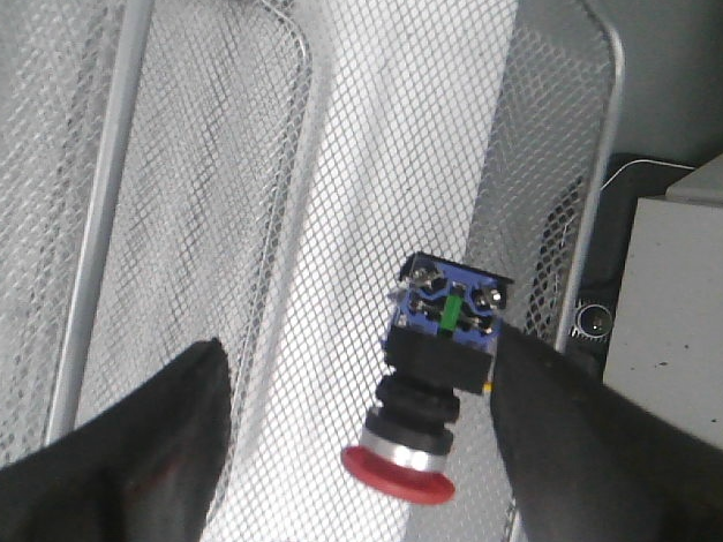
The camera is separated from the spot at (225, 359) by 108 mm.
The camera is separated from the button at pixel (435, 386) by 198 mm.
The camera is separated from the spot at (623, 486) by 73 mm.
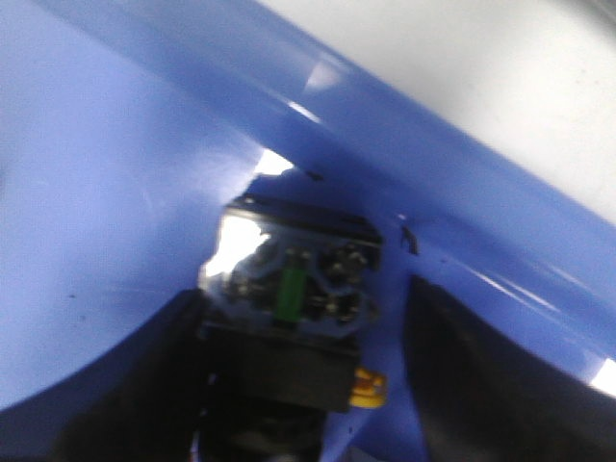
The camera is separated from the spot at (531, 416) by 68 mm.
The camera is separated from the button at pixel (294, 289) by 100 mm.
The camera is separated from the spot at (335, 346) by 100 mm.
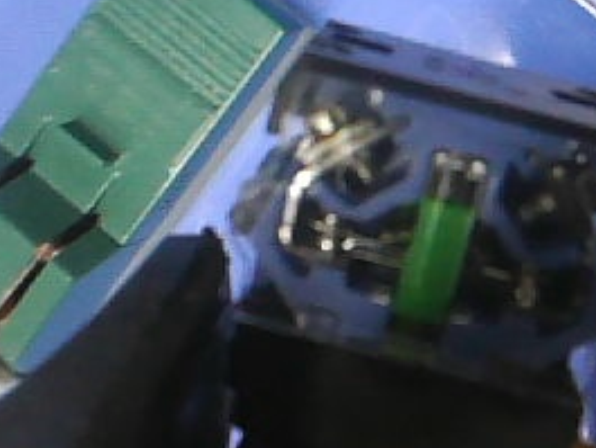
The camera is separated from the spot at (142, 111) by 270 mm.
The camera is separated from the spot at (576, 174) by 103 mm.
The camera is separated from the spot at (230, 136) by 285 mm.
